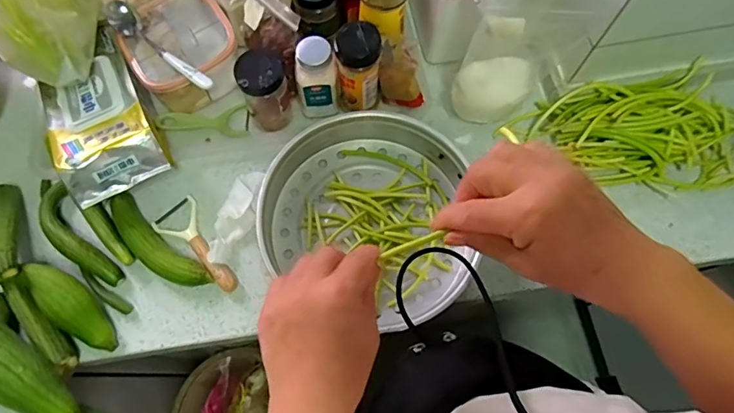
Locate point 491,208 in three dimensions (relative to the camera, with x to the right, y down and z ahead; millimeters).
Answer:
(77, 1, 314)

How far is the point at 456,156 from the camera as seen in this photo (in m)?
0.599

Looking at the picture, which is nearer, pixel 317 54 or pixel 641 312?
pixel 641 312

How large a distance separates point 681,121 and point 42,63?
2.460ft

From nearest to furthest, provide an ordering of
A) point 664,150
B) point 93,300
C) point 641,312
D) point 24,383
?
point 641,312
point 24,383
point 93,300
point 664,150

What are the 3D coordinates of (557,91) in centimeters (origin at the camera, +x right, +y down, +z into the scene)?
(24.8, -15.1, 66.1)

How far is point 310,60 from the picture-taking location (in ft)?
1.858

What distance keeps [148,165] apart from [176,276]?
0.437ft

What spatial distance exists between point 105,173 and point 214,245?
0.150 metres

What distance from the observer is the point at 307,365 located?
0.297m

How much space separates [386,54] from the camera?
0.611 m

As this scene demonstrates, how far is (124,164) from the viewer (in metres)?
0.548

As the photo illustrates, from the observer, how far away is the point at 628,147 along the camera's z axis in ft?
2.055

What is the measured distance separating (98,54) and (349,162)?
0.354 m

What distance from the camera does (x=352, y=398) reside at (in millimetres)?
304

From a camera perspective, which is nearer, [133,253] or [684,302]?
[684,302]

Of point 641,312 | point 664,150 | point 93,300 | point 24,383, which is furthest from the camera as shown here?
point 664,150

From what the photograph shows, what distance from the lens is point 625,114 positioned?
63.2 cm

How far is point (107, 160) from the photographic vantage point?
540 mm

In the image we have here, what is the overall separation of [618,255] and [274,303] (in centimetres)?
21.3

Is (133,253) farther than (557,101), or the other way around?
(557,101)

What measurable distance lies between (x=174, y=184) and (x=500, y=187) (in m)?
0.463

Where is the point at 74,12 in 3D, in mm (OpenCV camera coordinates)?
(-344, -228, 542)
